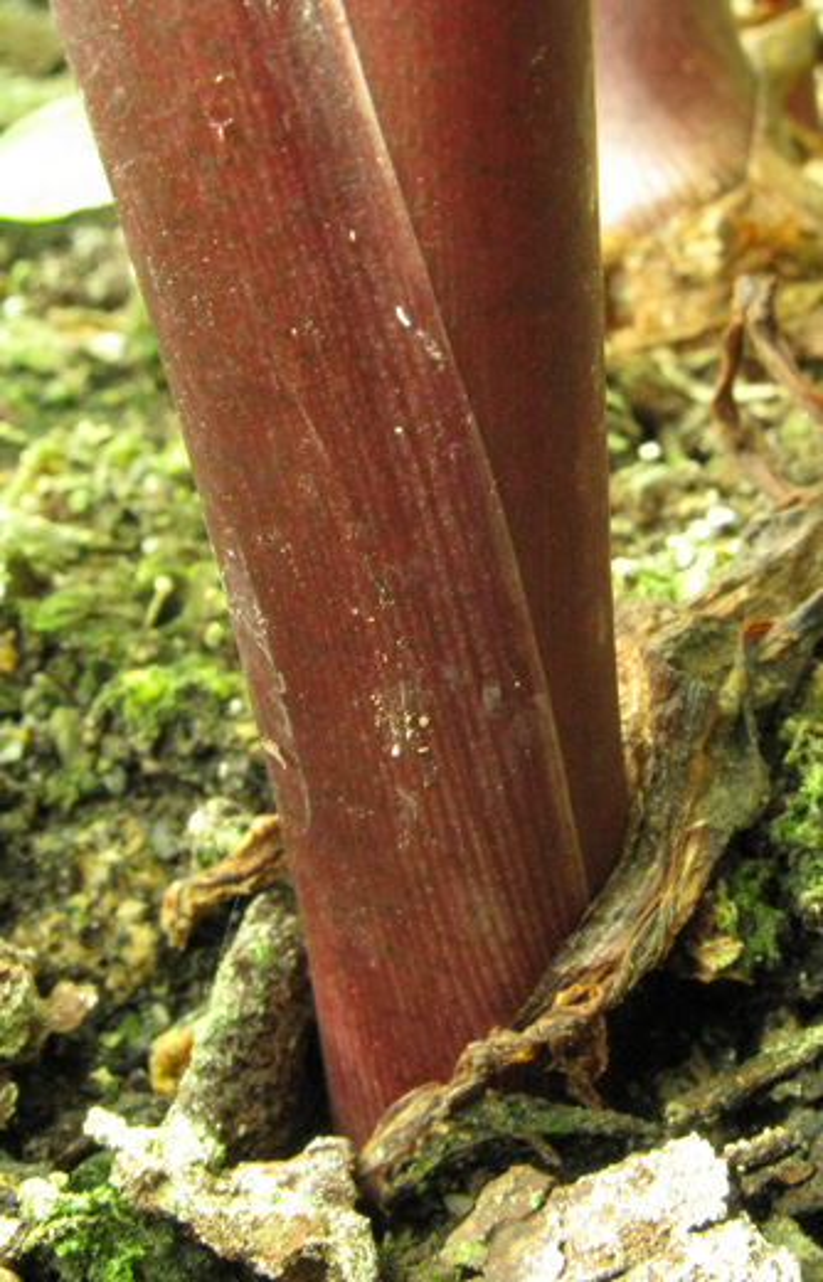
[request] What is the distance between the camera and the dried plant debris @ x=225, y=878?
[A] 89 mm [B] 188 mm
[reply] B
